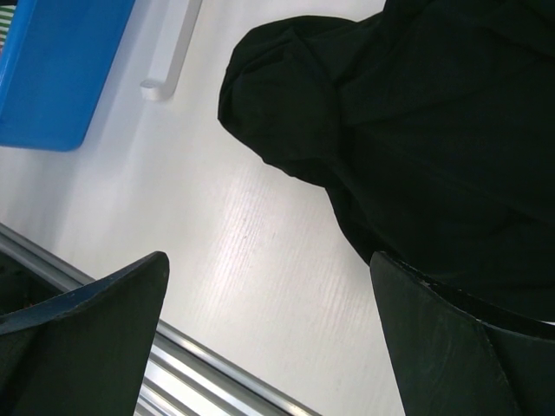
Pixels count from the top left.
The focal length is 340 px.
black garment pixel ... (416, 130)
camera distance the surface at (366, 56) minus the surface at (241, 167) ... -8.7 cm
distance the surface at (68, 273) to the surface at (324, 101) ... 40.3 cm
